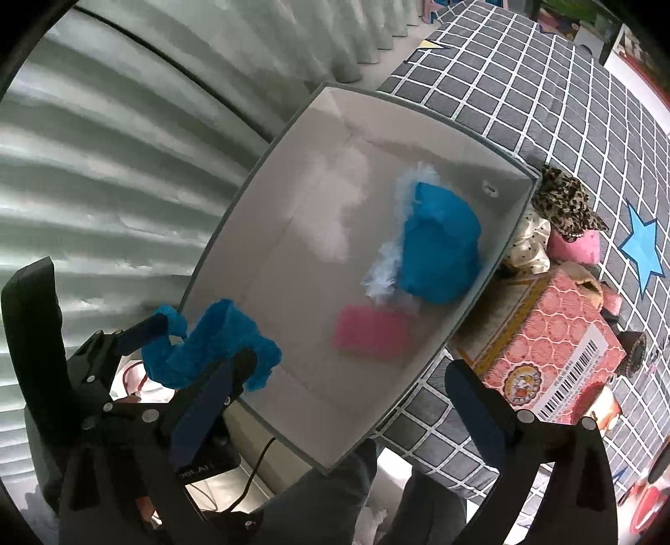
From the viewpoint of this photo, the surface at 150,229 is 59.3 centimeters away.
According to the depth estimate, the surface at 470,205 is 22.8 centimeters from the camera.
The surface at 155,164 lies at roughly 50.0 centimeters from the camera.
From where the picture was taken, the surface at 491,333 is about 12.8 centimeters away.
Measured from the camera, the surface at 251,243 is 25.6 centimeters away.
